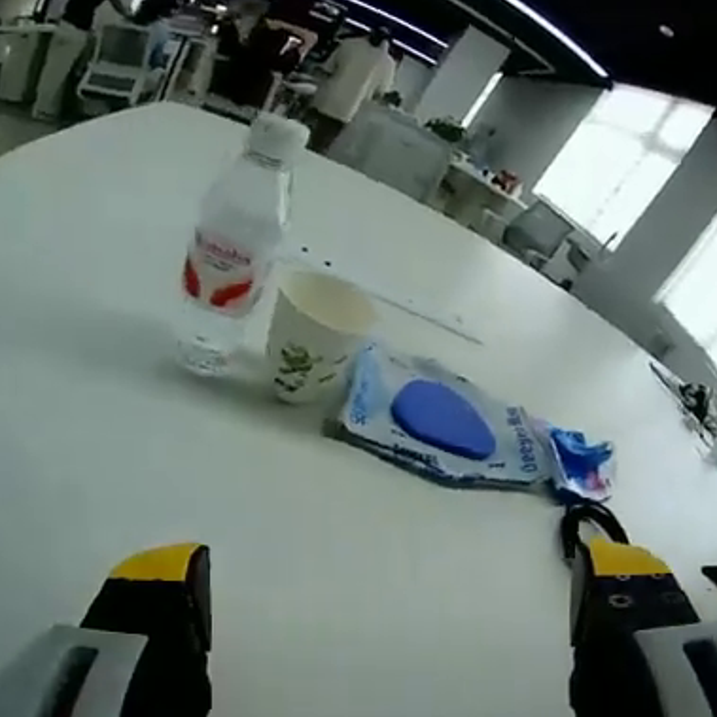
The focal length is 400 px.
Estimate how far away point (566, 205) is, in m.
3.64
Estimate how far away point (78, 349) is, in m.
0.21
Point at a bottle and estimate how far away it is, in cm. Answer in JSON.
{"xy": [235, 244], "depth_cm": 19.9}
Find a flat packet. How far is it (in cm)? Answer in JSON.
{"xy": [441, 424], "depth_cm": 34.5}
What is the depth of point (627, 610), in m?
0.07
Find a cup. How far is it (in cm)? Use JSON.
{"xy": [309, 335], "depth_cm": 24.5}
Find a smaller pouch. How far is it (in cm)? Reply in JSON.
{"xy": [579, 460], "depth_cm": 40.3}
